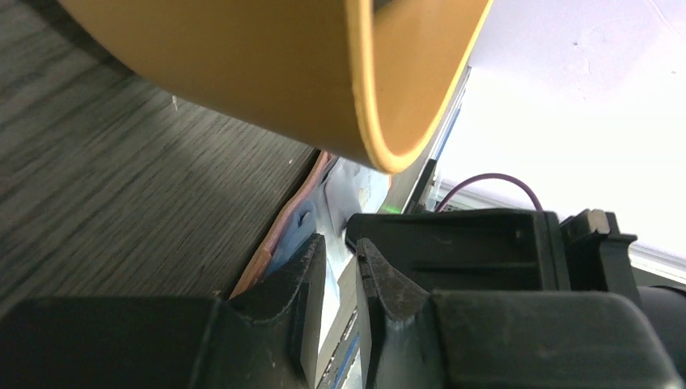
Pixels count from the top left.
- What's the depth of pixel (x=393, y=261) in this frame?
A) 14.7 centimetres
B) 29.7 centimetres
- A
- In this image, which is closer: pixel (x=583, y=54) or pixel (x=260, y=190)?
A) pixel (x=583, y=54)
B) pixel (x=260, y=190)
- B
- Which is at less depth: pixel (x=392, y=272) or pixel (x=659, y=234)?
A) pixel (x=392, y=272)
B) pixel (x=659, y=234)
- A
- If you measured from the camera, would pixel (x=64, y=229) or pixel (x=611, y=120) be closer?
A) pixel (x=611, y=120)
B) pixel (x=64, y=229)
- B
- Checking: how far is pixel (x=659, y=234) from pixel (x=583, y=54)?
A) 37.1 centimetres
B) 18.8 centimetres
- A
